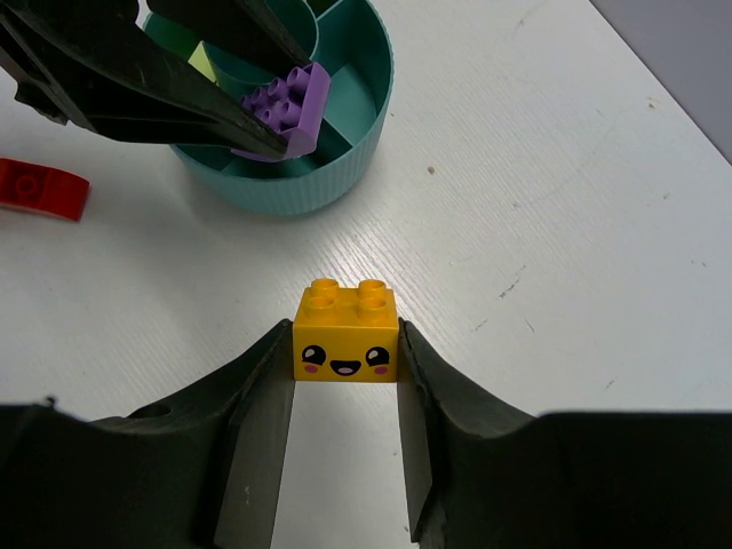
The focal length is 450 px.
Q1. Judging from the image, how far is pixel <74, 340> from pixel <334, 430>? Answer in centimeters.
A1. ~19.6 centimeters

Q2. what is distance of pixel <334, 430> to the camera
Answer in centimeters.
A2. ~32.0 centimeters

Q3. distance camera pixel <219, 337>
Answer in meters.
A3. ~0.324 meters

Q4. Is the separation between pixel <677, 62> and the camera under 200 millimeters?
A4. No

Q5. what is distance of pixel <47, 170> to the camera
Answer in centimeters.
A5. ~31.3 centimeters

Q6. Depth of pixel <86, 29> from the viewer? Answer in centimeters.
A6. ~12.5 centimeters

